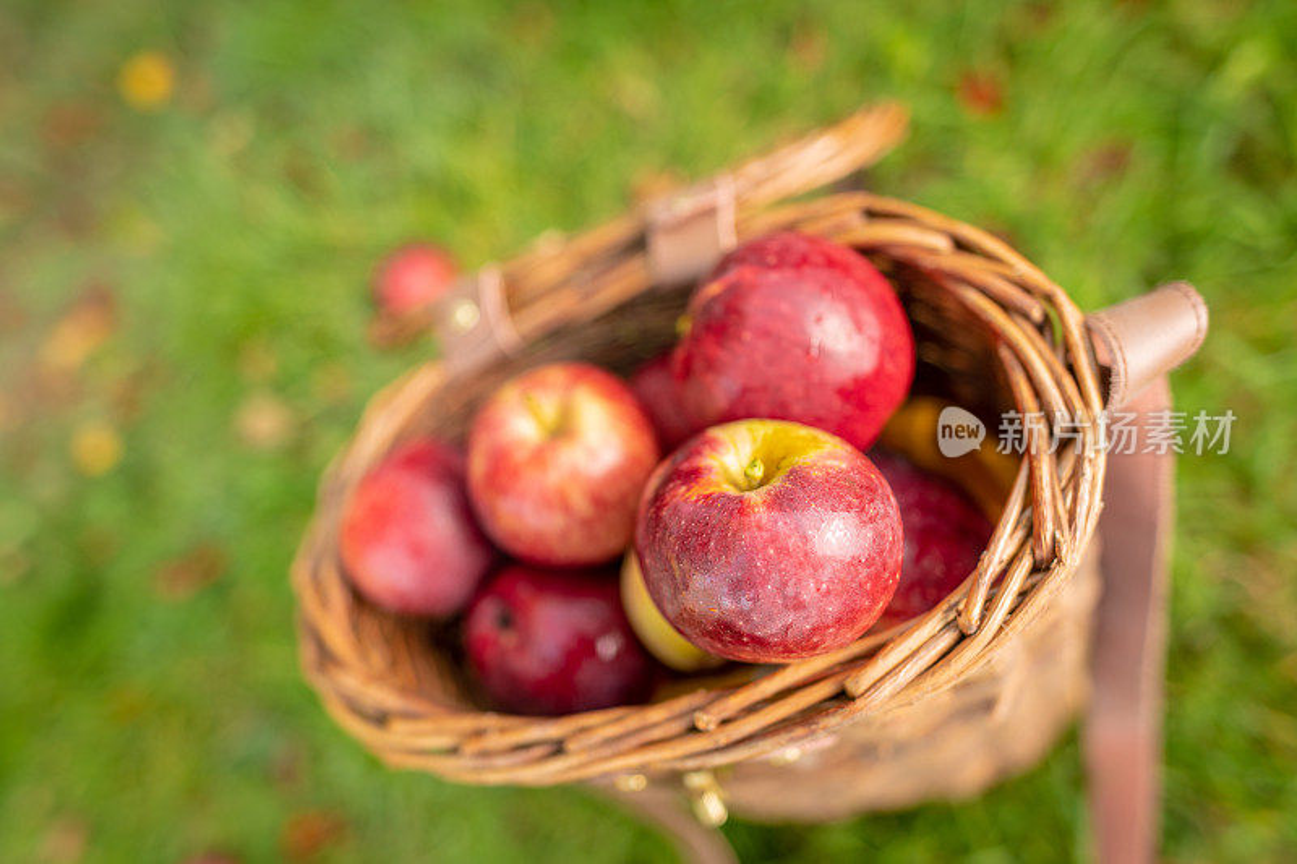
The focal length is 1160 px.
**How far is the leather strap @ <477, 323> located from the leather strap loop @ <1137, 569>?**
25.3 cm

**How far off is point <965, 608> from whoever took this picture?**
30.4 cm

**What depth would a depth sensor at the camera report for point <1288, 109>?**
53.1 cm

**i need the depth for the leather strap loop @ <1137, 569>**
40.5 cm

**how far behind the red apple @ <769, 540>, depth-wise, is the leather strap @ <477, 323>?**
12.2 cm

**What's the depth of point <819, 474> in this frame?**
32.8 cm

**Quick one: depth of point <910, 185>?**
59.6 cm

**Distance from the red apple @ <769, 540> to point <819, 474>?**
2.6 cm

